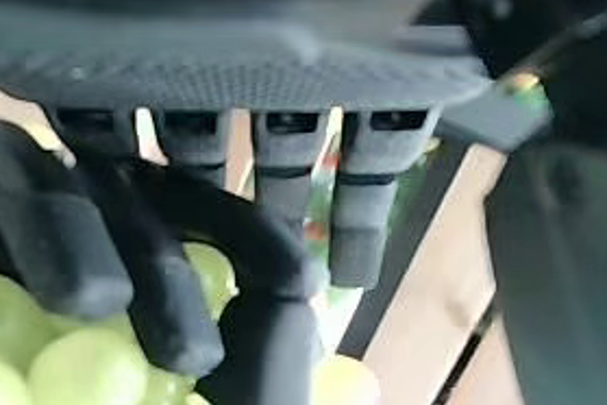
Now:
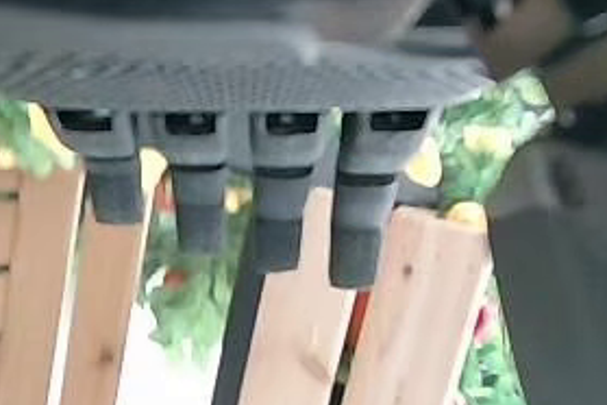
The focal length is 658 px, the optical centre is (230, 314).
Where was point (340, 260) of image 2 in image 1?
on the gripper
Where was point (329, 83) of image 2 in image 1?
on the gripper
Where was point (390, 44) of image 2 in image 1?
on the gripper
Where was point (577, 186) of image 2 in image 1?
on the gripper
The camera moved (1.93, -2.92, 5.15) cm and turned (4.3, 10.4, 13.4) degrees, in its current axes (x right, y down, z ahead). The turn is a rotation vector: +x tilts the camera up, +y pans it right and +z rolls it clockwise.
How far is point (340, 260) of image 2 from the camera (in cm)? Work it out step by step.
Same point in image 1: it moves with the camera, so can't triangulate
Depth by eye ~ 16.5 cm
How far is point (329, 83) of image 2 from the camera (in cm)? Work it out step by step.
Same point in image 1: it moves with the camera, so can't triangulate
Depth by eye ~ 7.3 cm
